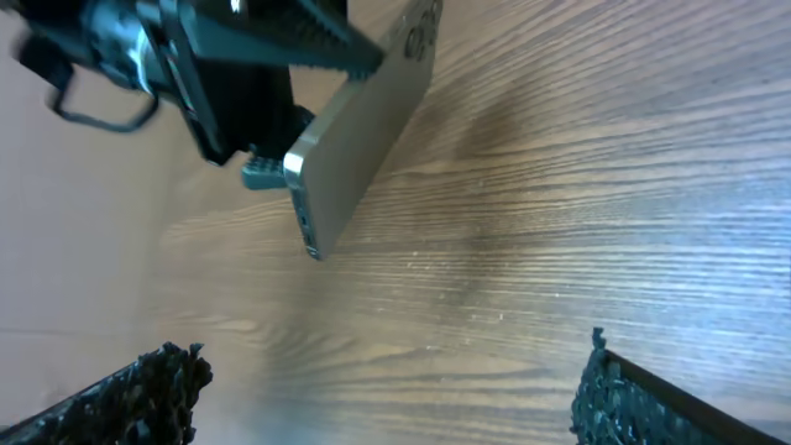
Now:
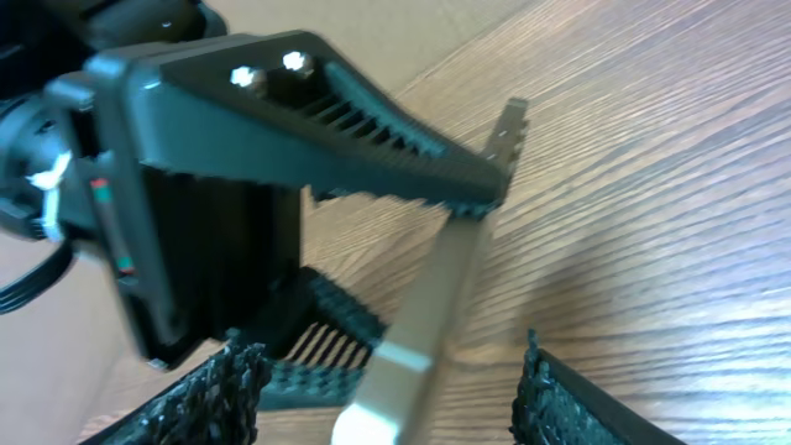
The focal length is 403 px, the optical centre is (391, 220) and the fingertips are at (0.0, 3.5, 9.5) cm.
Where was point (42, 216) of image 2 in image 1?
[136, 76]
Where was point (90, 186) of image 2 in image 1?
[167, 61]
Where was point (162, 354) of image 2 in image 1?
[215, 158]
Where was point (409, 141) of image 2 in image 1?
[333, 33]
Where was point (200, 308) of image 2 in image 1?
[233, 135]
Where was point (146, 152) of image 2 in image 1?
[195, 50]
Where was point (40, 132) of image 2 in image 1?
[120, 19]
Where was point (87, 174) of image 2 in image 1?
[163, 55]
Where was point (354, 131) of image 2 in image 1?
[301, 30]
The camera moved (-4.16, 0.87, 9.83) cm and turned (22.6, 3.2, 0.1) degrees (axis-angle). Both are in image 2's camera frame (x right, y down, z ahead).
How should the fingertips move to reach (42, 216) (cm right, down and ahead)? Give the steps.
In image 1: (136, 76)
Lens distortion: small
With the camera's turn undone = (136, 76) rotated by (-22.6, -3.2, -0.1) degrees = (119, 239)
Disparity in x = 119 - 42 = 77 px
Pixels from centre = 119 - 391 = -272 px
Depth = (focal length · move right - pixels from centre · move ahead) / disparity = (403 · (-4.16) - (-272) · 9.83) / 77 = (-1676.48 - (-2673.76)) / 77 = 997.28 / 77 = 13.0 cm
Right of the camera = (x - centre x) · depth / focal length = (42 - 391) · 13.0 / 403 = -11.3 cm
Down from the camera = (y - centre y) · depth / focal length = (216 - 220) · 13.0 / 403 = -0.1 cm
From the fingertips = (right, down, depth) - fingertips = (-11.3, -0.1, 13.0) - (0.0, 3.5, 9.5) = (-11.3, -3.6, 3.5) cm
Between the fingers? no
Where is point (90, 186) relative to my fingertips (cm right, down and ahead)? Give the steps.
In image 1: (167, 61)
Lens distortion: small
With the camera's turn undone = (167, 61) rotated by (-22.6, -3.2, -0.1) degrees = (154, 226)
Disparity in x = 154 - 90 = 64 px
Pixels from centre = 154 - 391 = -237 px
Depth = (focal length · move right - pixels from centre · move ahead) / disparity = (403 · (-4.16) - (-237) · 9.83) / 64 = (-1676.48 - (-2329.71)) / 64 = 653.23 / 64 = 10.2 cm
Right of the camera = (x - centre x) · depth / focal length = (90 - 391) · 10.2 / 403 = -7.6 cm
Down from the camera = (y - centre y) · depth / focal length = (186 - 220) · 10.2 / 403 = -0.9 cm
From the fingertips = (right, down, depth) - fingertips = (-7.6, -0.9, 10.2) - (0.0, 3.5, 9.5) = (-7.6, -4.4, 0.7) cm
Between the fingers? no
